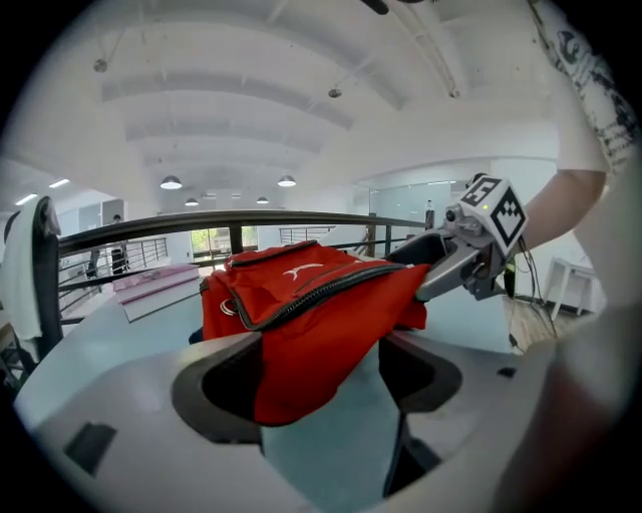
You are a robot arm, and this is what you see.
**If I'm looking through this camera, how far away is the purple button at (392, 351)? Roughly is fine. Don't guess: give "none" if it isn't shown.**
none

